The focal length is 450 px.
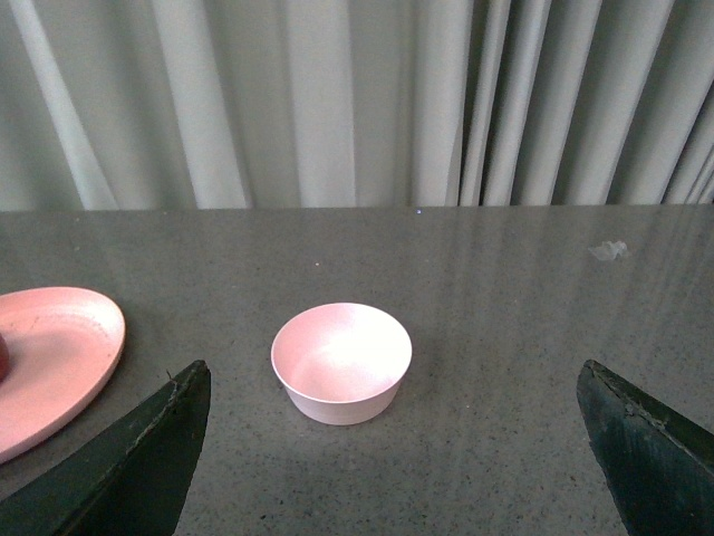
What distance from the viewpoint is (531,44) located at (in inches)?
21.98

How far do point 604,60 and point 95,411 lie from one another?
2.389ft

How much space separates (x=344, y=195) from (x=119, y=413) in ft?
1.480

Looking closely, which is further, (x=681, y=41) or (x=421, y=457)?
(x=681, y=41)

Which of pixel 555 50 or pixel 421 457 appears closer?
pixel 421 457

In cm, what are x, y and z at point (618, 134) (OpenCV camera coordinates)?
(37.9, -20.1, 63.9)

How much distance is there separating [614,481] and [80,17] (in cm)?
74.7

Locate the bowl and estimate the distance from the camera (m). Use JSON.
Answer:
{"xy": [341, 363], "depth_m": 0.430}

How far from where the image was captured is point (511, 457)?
343mm

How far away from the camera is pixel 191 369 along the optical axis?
9.4cm

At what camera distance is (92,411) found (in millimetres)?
381

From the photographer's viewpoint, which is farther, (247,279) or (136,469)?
(247,279)

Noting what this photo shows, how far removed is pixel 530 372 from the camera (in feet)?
1.370

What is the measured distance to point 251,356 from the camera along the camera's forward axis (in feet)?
1.448

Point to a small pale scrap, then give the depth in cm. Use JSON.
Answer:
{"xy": [609, 250], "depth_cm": 61.2}

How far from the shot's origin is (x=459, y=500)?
1.032ft

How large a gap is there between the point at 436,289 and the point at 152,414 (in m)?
0.476

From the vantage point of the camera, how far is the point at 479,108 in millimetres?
617

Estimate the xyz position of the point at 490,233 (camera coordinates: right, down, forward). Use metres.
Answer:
(0.198, -0.059, 0.660)
